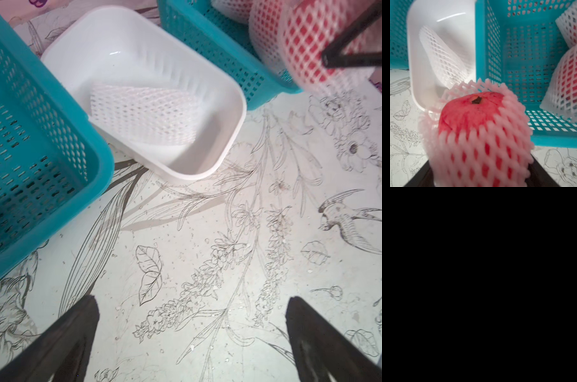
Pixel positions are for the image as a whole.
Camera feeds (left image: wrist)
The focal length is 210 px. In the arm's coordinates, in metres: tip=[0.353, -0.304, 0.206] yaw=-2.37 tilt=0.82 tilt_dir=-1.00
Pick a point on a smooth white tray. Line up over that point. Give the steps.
Smooth white tray: at (238, 109)
Where the gripper would land: (162, 281)
Gap right in the picture ≈ 0.092 m
Gap up in the picture ≈ 0.209 m
Picture right, in the arm's axes = (cos(yaw), sin(yaw)) = (cos(-2.37), sin(-2.37)) = (-0.717, -0.697)
Picture up, in the arm's axes = (-sin(yaw), cos(yaw)) = (0.697, -0.717)
Move = gap right · picture right + gap up · picture up = 0.092 · (-0.717, -0.697) + 0.209 · (0.697, -0.717) = (0.080, -0.214) m
Target = tip + move = (0.353, -0.304) + (0.080, -0.214) = (0.433, -0.518) m
Length of the move = √(0.080² + (-0.214)²) = 0.228 m
Lined up to begin with (within 0.02 m)? 0.228 ≥ 0.02, so no
